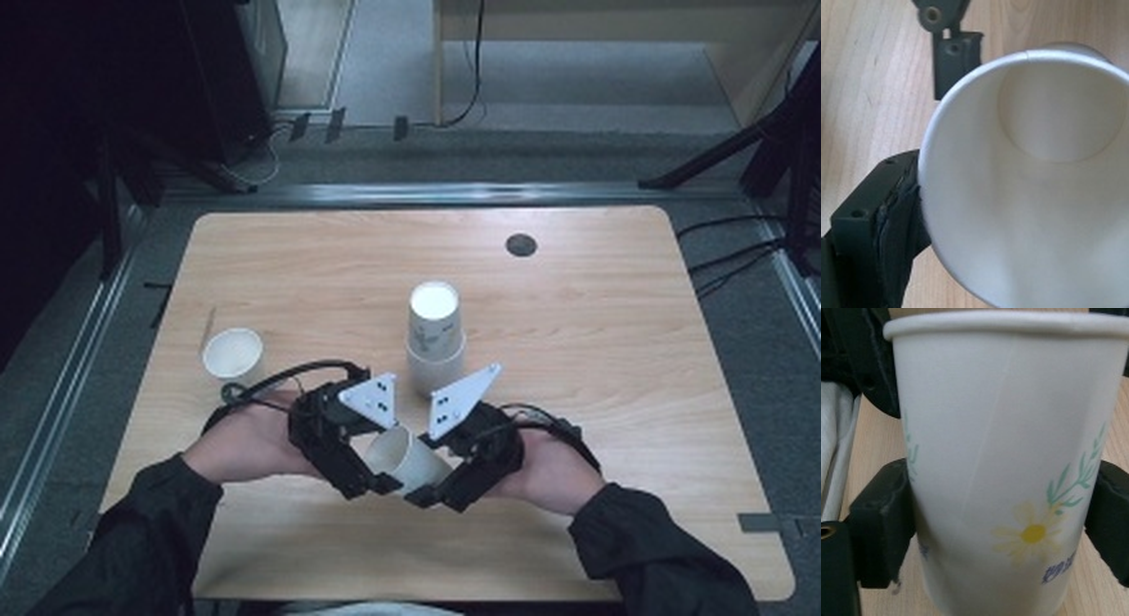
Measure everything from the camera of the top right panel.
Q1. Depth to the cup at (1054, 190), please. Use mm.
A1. 146 mm.

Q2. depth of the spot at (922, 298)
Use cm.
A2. Around 18.6 cm.

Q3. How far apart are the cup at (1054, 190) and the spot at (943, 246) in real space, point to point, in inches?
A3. My estimate is 2.6 in.

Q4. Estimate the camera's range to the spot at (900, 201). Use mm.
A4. About 81 mm from the camera.

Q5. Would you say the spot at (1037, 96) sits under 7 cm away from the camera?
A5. No.

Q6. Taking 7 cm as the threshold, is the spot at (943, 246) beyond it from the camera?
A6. Yes.

